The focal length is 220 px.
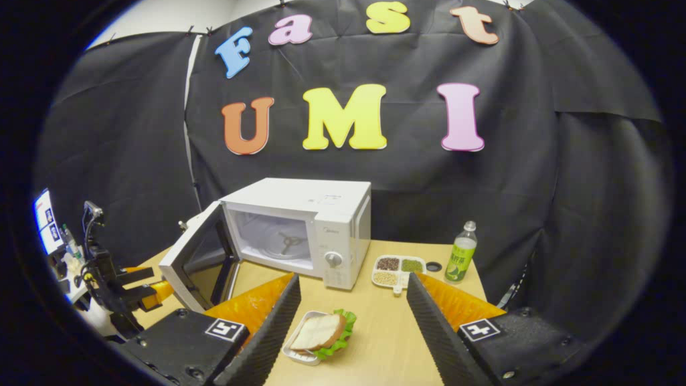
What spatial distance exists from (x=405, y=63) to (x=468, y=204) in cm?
68.9

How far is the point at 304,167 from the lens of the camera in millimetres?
918

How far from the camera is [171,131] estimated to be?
2.811 feet

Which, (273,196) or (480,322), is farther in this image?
(273,196)

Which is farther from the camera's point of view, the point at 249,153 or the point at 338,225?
the point at 249,153

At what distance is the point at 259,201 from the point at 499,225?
2.933 ft

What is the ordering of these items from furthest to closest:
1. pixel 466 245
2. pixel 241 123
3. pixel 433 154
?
pixel 241 123 → pixel 433 154 → pixel 466 245

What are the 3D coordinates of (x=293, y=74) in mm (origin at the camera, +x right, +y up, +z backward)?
(-228, 610, -816)

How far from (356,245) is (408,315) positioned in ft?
0.803

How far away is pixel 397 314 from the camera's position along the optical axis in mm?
424

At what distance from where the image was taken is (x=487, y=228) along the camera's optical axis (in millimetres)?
723

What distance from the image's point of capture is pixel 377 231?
89.0cm

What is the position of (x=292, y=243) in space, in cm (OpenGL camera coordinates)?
(-16.5, -18.8, -66.9)

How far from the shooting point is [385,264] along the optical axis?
620 mm

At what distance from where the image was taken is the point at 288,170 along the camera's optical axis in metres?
0.942

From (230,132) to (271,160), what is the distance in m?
0.321

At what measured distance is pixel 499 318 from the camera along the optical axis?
61 millimetres

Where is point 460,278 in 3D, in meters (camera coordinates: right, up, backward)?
(0.320, -0.267, -0.480)

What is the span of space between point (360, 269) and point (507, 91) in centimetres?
92.3

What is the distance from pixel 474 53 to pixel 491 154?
1.587 ft

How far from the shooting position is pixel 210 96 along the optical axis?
0.948 m

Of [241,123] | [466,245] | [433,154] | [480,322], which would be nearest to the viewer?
[480,322]

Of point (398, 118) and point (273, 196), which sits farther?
point (398, 118)
